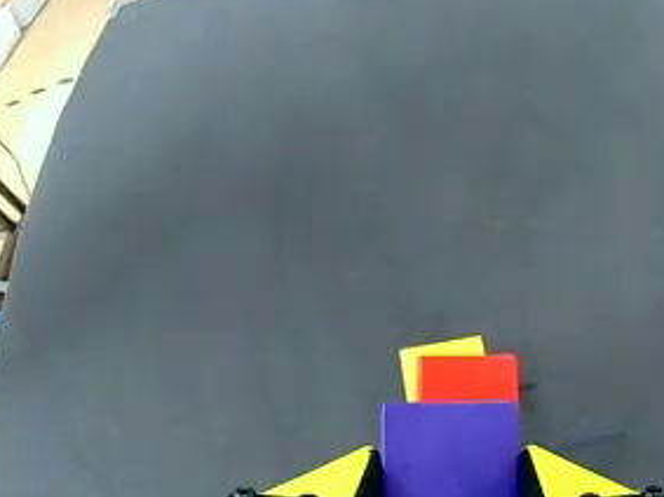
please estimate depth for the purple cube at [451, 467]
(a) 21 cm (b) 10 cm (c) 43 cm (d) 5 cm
b
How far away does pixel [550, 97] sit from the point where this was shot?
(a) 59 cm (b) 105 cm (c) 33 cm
c
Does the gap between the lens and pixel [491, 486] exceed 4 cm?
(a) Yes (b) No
a
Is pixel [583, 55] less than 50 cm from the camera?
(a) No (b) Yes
b
